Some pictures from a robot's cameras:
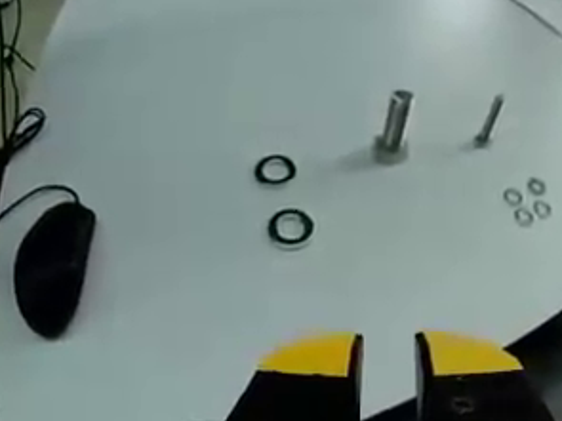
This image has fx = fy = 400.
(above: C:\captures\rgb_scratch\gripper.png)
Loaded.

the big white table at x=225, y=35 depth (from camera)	50 cm.
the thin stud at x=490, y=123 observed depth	35 cm.
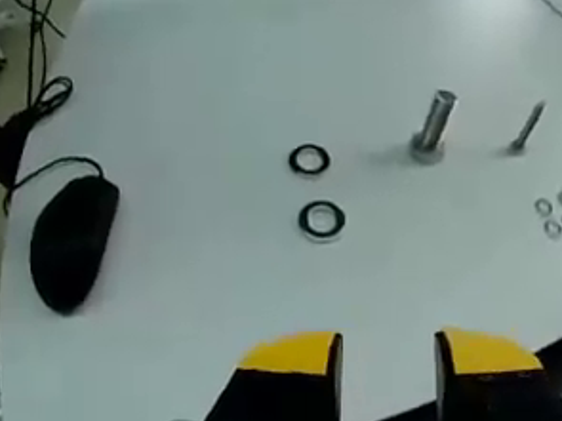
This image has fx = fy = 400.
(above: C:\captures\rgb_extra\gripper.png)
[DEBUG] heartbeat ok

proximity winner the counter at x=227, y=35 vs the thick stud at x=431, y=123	The thick stud.
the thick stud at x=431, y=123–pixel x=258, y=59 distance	21 cm.
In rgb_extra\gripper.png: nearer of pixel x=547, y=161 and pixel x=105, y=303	Pixel x=105, y=303.
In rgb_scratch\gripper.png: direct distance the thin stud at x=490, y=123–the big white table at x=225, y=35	35 cm.
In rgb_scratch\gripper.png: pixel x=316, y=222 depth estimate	32 cm.
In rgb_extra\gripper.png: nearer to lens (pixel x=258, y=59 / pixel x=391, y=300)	Pixel x=391, y=300.
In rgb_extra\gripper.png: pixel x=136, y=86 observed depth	41 cm.
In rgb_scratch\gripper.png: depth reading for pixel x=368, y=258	30 cm.
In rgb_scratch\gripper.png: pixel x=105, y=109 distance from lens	42 cm.
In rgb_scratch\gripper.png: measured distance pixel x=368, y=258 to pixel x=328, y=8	41 cm.
